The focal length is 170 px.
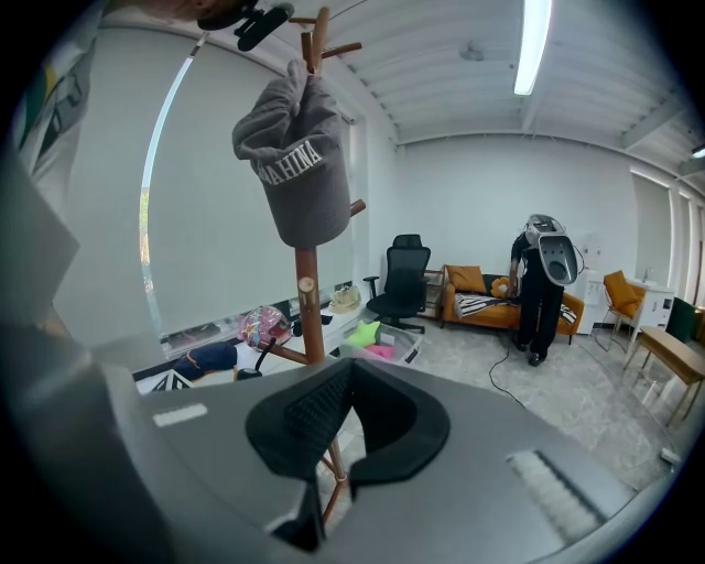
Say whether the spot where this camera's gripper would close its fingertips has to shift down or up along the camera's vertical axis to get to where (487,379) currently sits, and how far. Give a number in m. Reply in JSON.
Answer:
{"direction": "down", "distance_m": 0.771}

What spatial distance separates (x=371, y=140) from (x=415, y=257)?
1.513 m

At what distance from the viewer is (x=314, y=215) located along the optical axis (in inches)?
7.69

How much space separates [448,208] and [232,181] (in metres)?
2.482

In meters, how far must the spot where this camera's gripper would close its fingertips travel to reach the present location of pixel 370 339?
1.483

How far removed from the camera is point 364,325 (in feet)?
4.797

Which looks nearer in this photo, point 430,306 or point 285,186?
point 285,186

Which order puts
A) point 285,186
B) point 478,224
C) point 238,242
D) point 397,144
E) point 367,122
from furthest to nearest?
point 397,144, point 478,224, point 367,122, point 238,242, point 285,186

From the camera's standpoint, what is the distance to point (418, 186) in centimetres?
224.5

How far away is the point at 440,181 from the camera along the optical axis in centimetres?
207.1

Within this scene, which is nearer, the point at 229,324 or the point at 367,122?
the point at 229,324

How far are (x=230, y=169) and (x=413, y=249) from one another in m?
1.790

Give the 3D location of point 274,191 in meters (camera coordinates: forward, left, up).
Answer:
(0.167, 0.092, 0.099)

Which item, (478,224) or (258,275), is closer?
(258,275)

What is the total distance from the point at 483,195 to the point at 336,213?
2.612 meters

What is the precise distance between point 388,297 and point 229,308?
4.854ft

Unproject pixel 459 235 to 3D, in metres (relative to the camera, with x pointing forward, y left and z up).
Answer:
(2.073, -1.473, 0.597)

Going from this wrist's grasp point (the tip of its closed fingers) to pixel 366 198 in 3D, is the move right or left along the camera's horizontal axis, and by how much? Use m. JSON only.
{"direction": "right", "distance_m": 0.131}

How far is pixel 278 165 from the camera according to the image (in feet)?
0.427

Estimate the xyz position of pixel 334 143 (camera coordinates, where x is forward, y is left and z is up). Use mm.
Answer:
(155, 23, 149)

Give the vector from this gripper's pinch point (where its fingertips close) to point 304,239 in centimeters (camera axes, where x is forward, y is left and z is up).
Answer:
(10.6, 6.0, 10.4)

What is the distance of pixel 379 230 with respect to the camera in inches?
78.02

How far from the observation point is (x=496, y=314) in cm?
154.3

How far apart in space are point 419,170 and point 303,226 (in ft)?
8.980

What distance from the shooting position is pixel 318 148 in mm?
144

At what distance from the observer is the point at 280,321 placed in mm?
993

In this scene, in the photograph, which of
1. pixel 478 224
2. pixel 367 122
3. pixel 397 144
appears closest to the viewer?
pixel 367 122
